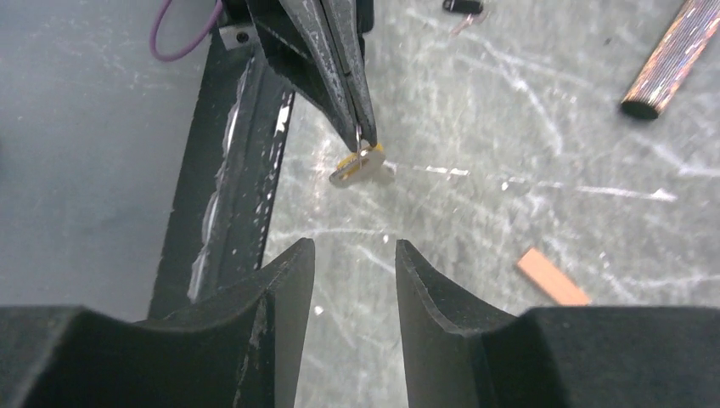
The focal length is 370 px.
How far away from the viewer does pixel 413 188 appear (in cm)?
41.5

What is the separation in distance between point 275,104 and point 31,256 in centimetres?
34.7

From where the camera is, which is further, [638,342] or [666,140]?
[666,140]

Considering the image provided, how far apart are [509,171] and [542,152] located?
43 mm

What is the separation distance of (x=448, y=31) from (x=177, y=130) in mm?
352

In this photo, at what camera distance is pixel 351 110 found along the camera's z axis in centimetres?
14.4

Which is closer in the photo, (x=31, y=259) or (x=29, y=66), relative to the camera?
(x=31, y=259)

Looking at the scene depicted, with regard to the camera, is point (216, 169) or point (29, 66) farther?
point (29, 66)

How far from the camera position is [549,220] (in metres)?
0.40

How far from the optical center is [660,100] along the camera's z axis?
0.37m

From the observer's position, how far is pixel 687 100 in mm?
403

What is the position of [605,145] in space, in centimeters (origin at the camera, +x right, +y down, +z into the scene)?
(26.4, -6.2, 40.3)

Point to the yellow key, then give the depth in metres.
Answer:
(357, 164), 0.155 metres

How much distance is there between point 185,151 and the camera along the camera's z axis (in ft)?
1.45

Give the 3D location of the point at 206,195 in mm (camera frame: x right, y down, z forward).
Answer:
(-187, -7, 430)

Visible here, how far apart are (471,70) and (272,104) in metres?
0.24

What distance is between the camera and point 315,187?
0.43m

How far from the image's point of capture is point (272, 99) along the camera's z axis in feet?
1.47
